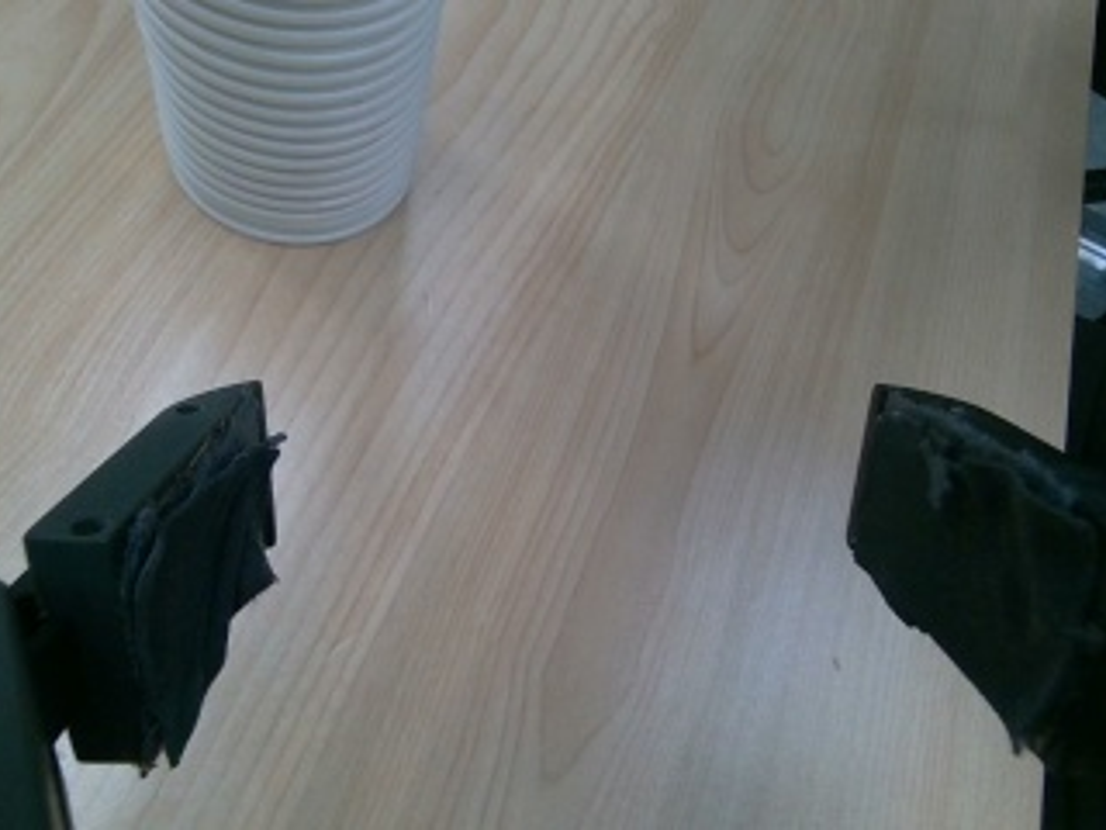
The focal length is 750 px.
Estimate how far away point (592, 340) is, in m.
0.224
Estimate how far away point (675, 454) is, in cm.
21.5
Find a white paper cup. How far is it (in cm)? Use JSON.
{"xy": [292, 77], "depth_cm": 16.4}
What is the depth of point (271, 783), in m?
0.162
